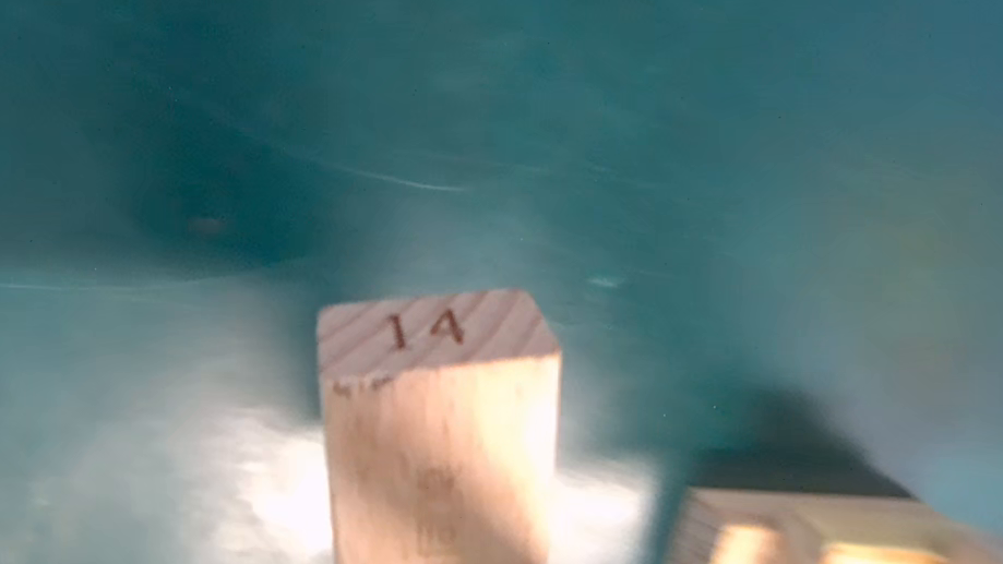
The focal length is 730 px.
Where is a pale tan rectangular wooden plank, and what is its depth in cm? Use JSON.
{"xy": [441, 369], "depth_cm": 7.4}
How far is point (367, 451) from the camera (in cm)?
7.7
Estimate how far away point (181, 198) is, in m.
0.125
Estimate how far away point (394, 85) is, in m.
0.130
